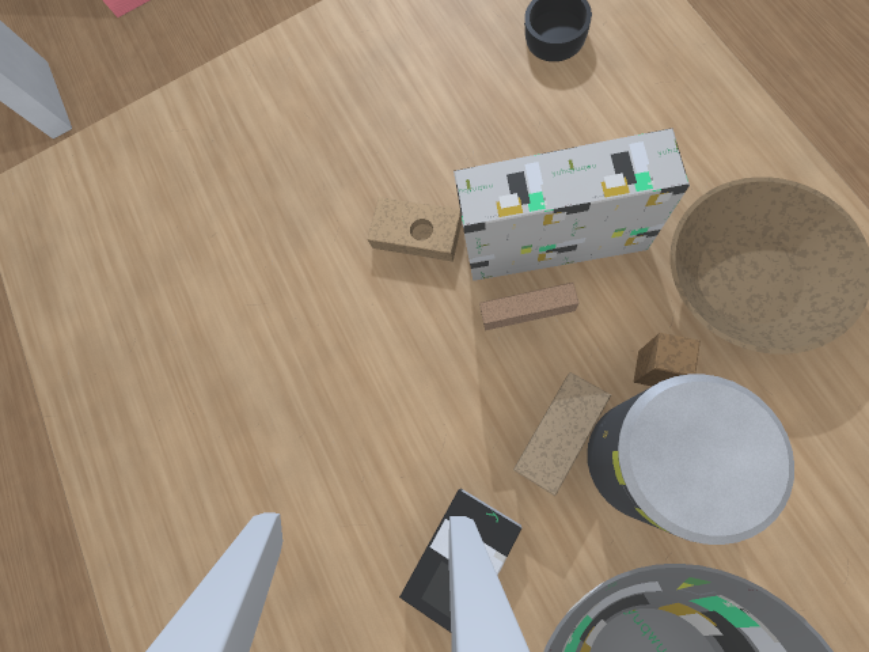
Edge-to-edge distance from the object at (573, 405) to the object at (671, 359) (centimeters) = 2.3 centimetres
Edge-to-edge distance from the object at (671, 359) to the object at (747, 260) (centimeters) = 1.7 centimetres
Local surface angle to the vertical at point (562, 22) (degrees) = 90°
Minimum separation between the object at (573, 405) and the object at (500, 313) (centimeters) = 4.4 centimetres
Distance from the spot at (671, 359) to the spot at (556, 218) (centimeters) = 10.2 centimetres
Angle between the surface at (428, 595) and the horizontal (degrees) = 0°
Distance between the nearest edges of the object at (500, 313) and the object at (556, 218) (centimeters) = 2.0 centimetres
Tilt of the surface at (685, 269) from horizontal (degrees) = 51°
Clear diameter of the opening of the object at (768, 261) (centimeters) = 10.9 centimetres
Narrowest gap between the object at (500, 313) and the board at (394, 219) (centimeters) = 4.2 centimetres
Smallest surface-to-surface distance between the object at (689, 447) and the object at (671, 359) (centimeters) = 0.9 centimetres
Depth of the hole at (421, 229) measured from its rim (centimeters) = 0.9 centimetres
